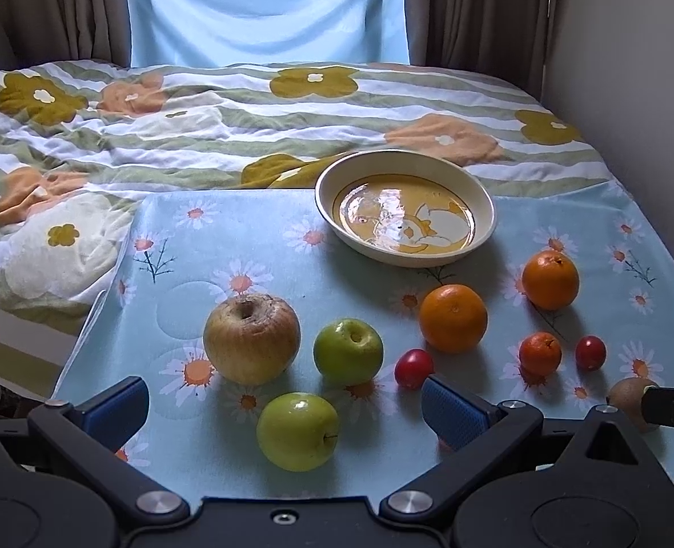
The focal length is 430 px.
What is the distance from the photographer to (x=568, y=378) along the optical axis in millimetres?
341

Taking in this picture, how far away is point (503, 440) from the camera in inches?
3.23

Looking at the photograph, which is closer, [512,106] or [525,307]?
[525,307]

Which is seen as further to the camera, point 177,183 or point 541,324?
point 177,183

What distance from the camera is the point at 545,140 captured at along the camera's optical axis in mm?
1031

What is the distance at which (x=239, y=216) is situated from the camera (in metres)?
0.481

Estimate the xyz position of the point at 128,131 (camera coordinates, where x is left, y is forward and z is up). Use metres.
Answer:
(0.565, 1.029, 0.402)

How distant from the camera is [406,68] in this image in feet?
4.361

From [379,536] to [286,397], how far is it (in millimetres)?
230

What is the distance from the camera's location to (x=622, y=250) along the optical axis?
1.536 ft

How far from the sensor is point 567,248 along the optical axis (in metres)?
0.464

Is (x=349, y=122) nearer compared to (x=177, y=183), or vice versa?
(x=177, y=183)

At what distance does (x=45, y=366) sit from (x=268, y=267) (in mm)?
549

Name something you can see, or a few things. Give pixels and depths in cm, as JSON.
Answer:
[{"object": "cream plate", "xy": [405, 172], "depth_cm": 53.3}, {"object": "flowered quilt", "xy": [120, 126], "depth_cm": 104.3}, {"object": "wrinkled yellow apple", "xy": [251, 338], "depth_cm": 29.1}, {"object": "daisy cloth", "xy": [233, 242], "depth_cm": 45.0}]

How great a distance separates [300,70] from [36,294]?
3.428 ft

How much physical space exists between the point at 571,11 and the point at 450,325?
1.461 meters

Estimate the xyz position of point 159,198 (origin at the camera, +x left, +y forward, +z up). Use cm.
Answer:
(22.4, 50.3, 9.8)

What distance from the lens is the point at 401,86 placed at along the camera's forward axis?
121.0 centimetres
